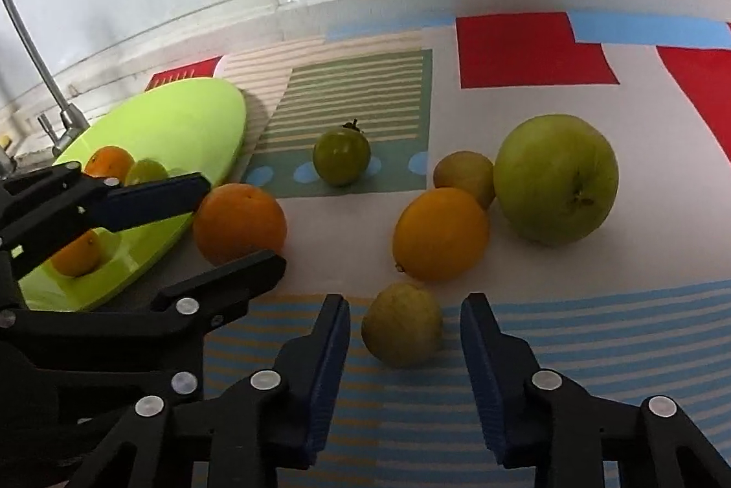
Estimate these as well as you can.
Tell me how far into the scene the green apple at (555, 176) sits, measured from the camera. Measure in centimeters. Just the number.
12.7
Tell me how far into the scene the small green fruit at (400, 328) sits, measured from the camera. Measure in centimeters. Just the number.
11.7
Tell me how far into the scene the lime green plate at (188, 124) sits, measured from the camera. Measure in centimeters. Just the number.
24.9
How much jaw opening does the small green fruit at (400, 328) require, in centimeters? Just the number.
2.6
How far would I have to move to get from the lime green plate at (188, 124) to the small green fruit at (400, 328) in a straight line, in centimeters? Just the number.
22.1
